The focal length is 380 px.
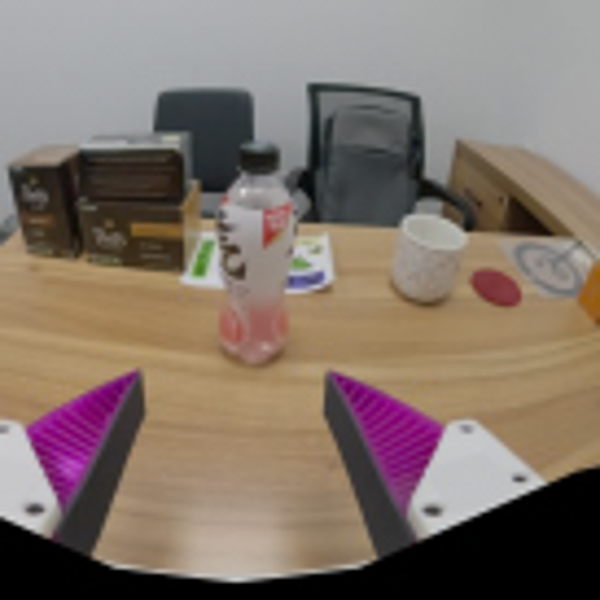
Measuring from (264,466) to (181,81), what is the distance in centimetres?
157.2

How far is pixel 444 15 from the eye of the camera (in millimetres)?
1261

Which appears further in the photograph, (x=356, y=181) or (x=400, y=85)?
(x=400, y=85)

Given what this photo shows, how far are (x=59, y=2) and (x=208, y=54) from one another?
765mm

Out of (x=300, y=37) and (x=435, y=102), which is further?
(x=435, y=102)

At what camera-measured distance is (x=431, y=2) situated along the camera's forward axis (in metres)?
1.22

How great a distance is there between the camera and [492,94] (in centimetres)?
149.8

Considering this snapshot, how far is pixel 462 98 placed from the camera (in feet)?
4.96

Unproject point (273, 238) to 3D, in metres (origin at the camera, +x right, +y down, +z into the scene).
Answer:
(-0.020, -0.047, 0.290)

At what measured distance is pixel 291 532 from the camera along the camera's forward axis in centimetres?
24.9

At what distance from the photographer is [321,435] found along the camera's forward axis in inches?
12.76

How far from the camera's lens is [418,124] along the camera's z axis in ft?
3.93

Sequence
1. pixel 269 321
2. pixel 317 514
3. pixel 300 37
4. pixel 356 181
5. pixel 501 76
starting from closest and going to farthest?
pixel 317 514 < pixel 269 321 < pixel 356 181 < pixel 300 37 < pixel 501 76

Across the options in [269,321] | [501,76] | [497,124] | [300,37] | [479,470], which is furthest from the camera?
[497,124]

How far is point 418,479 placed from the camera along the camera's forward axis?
0.09 metres

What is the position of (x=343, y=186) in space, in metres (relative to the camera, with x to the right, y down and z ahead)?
(0.141, -0.342, 1.132)

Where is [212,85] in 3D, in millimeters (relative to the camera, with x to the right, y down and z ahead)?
(-349, -896, 1397)

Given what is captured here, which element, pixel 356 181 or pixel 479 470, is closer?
pixel 479 470

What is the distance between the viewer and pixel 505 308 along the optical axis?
485mm

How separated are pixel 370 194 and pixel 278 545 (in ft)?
3.46

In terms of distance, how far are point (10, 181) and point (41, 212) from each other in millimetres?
65

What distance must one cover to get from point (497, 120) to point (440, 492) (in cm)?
200.6

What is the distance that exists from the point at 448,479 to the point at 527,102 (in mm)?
1834
